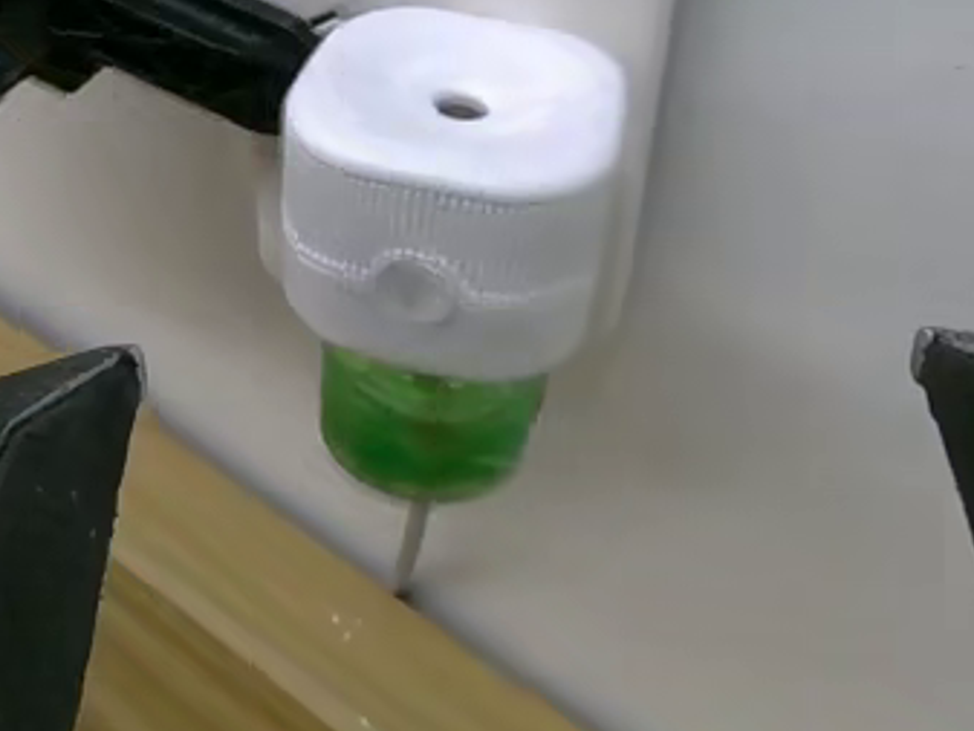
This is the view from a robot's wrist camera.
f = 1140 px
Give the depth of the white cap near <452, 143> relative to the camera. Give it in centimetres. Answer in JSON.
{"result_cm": 18.6}
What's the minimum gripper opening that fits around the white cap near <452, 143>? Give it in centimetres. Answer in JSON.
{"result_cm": 5.5}
